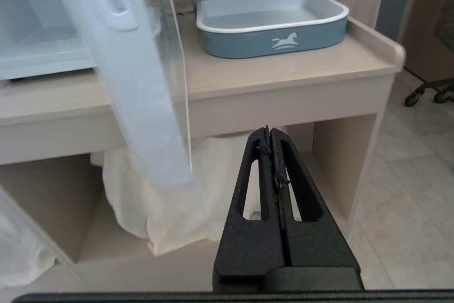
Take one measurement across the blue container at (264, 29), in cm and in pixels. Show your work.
Physical size ≈ 31.3 cm
Endpoints: (199, 29), (345, 29)
Apparent size = 345 − 199 = 146 px
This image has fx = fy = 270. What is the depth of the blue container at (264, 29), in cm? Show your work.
Depth = focal length × physical size / apparent size = 270 × 31.3 / 146 = 57.9 cm
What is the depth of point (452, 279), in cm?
105.6
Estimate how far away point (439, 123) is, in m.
1.704
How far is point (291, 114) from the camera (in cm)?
54.3
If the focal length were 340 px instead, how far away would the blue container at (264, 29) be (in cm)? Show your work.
Depth = focal length × physical size / apparent size = 340 × 31.3 / 146 = 72.9 cm
